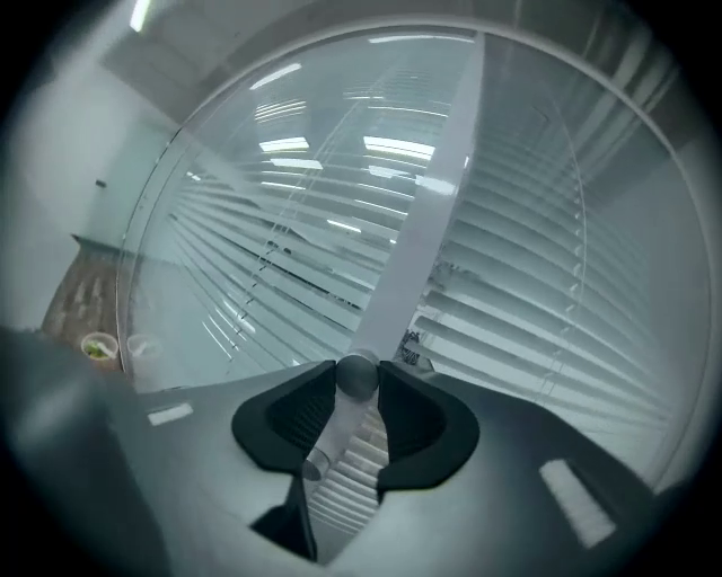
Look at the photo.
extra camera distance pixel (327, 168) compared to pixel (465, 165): 0.07 metres
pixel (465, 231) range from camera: 0.11 metres
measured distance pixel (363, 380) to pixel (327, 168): 0.22 metres
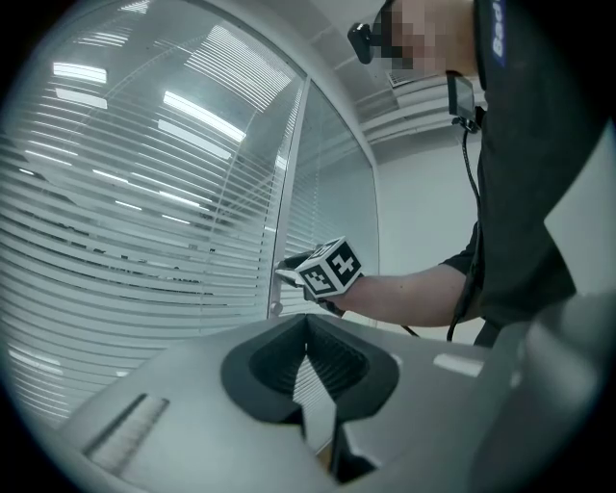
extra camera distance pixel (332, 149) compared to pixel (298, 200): 0.22 metres
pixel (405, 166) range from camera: 1.08 metres
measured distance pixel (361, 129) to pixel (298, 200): 1.29 metres
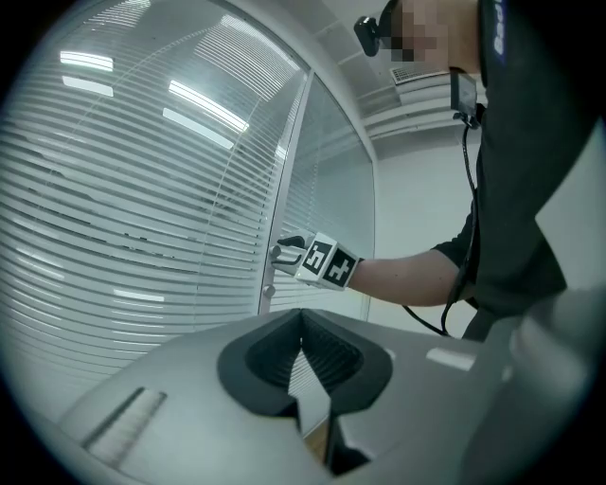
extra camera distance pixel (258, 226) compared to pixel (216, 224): 0.07 metres
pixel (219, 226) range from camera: 0.30 metres
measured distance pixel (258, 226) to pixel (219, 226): 0.10 metres
